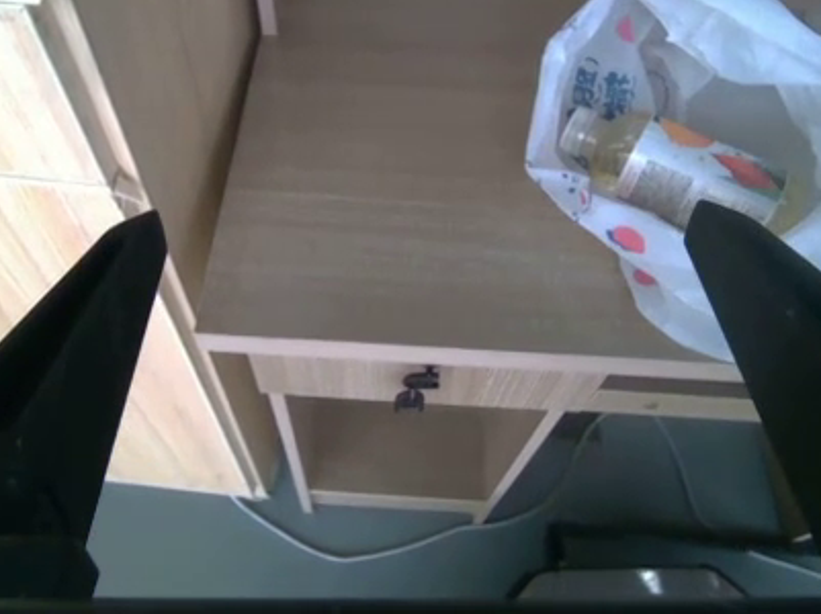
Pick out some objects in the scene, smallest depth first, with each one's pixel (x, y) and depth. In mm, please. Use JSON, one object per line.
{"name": "clear plastic bottle", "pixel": [658, 166], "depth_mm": 514}
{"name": "wooden drawer cabinet", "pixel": [304, 377], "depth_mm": 580}

